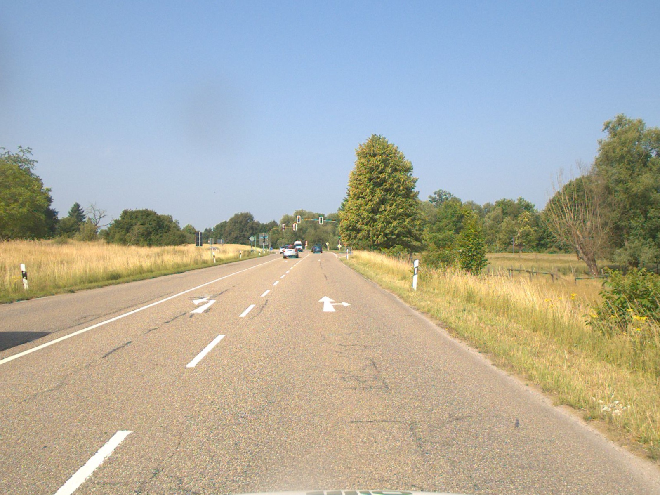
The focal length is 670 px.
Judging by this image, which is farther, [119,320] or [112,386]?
[119,320]

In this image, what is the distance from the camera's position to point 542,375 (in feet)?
24.9

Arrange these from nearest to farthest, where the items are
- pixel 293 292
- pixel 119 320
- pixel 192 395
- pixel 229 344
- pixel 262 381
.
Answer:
pixel 192 395 → pixel 262 381 → pixel 229 344 → pixel 119 320 → pixel 293 292

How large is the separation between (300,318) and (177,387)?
6988 mm

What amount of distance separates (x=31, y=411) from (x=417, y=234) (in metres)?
72.5

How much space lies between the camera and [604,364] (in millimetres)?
9309

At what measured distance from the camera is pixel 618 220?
7425 centimetres

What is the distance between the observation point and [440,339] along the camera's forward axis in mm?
10943

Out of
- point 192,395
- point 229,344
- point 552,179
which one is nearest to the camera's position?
point 192,395

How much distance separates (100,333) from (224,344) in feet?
8.75

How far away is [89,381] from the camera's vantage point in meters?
7.44

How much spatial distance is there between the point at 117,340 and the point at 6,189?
173ft

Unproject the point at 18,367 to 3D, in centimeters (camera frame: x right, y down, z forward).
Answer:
(-385, 142, 821)

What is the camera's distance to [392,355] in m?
9.21

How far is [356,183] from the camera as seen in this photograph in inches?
3071

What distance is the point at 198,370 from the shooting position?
26.4 ft

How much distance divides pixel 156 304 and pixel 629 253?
65.6m

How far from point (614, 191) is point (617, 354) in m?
71.1

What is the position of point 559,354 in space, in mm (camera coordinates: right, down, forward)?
(3160, 1407, 9234)

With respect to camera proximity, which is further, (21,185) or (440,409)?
(21,185)

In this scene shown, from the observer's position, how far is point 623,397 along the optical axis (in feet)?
21.5

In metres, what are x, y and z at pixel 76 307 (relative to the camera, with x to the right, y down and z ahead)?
(-6.43, 1.44, 16.85)

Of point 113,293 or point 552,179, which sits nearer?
point 113,293
